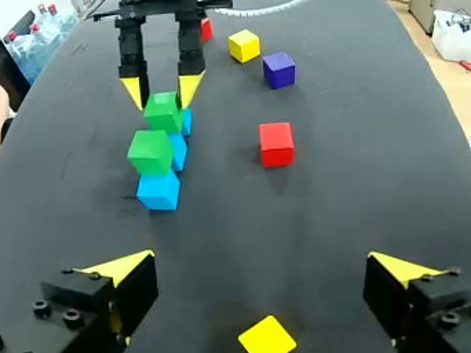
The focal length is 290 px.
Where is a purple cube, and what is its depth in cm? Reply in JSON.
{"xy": [278, 65], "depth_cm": 33.2}
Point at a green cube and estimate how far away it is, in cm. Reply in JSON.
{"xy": [150, 152], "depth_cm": 23.6}
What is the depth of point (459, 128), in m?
0.300
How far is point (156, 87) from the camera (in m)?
0.372
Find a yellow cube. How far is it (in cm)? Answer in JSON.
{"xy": [266, 341], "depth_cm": 17.2}
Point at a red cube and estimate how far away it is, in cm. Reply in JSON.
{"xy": [276, 137], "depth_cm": 27.3}
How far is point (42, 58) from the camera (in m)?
1.447
